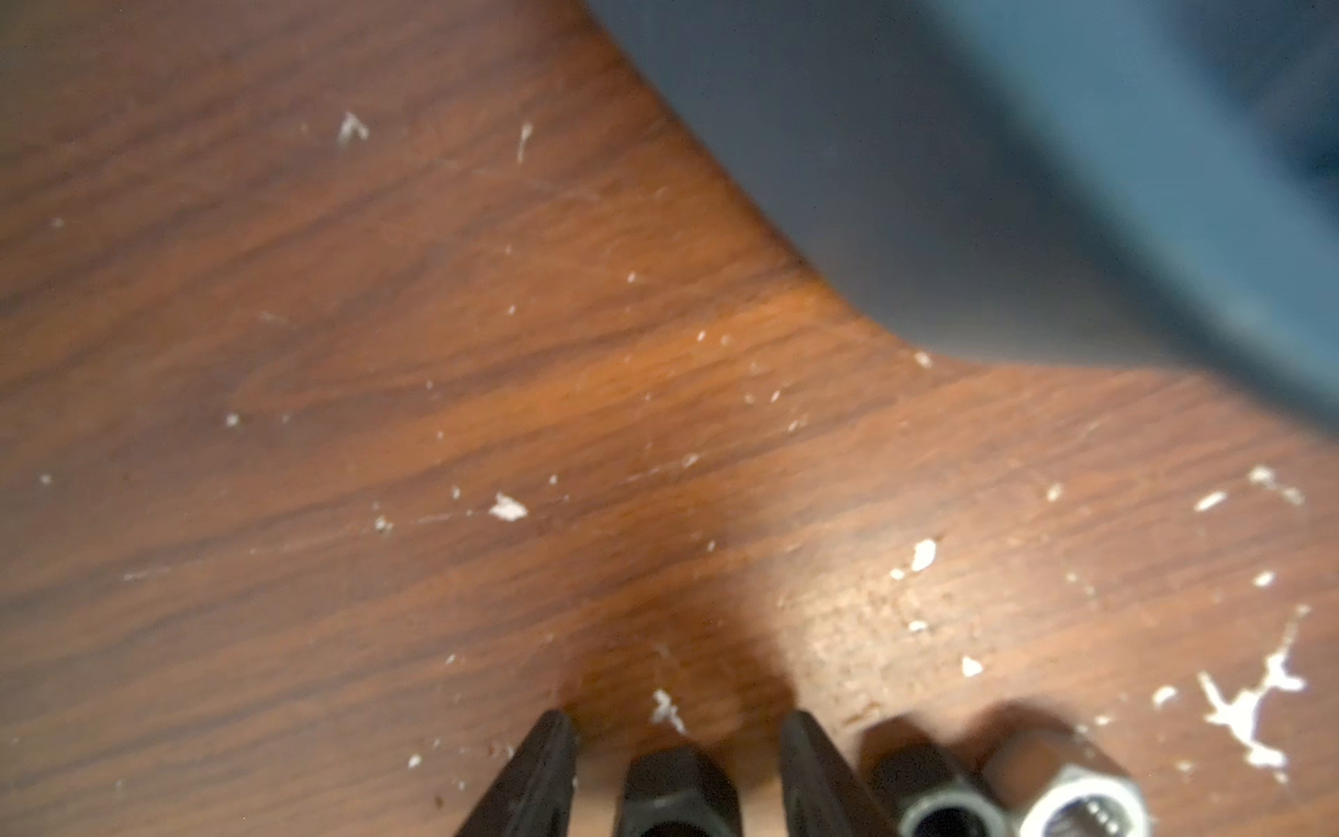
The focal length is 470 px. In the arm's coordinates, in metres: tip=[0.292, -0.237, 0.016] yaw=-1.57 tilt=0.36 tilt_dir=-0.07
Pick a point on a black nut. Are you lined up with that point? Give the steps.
Black nut: at (678, 793)
Spot straight below the gripper: (671, 722)
Offset right in the picture: about 0.001 m
Offset up in the picture: about -0.005 m
Picture right, in the arm's axes = (cos(yaw), sin(yaw)) = (cos(-1.57), sin(-1.57)) = (0.001, -1.000)
Picture up, in the arm's axes = (-sin(yaw), cos(yaw)) = (1.000, 0.001)
Move = offset right * picture right + offset up * picture up = 0.001 * (0.001, -1.000) + (-0.005) * (1.000, 0.001) = (-0.005, -0.001) m
Goal = tip + move = (0.292, -0.237) + (-0.005, -0.001) = (0.287, -0.238) m
Distance to move = sqrt((-0.005)^2 + (-0.001)^2) = 0.005 m
Lined up (within 0.02 m)? 0.005 < 0.02, so yes
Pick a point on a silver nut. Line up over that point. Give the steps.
Silver nut: at (1079, 796)
Spot straight below the gripper: (671, 722)
Offset right in the picture: about 0.077 m
Offset up in the picture: about -0.009 m
Picture right, in the arm's axes = (cos(yaw), sin(yaw)) = (cos(-1.57), sin(-1.57)) = (0.001, -1.000)
Picture up, in the arm's axes = (-sin(yaw), cos(yaw)) = (1.000, 0.001)
Move = offset right * picture right + offset up * picture up = 0.077 * (0.001, -1.000) + (-0.009) * (1.000, 0.001) = (-0.009, -0.077) m
Goal = tip + move = (0.292, -0.237) + (-0.009, -0.077) = (0.283, -0.314) m
Distance to move = sqrt((-0.009)^2 + (-0.077)^2) = 0.078 m
Lined up before the move (within 0.02 m)? 0.078 >= 0.02, so no
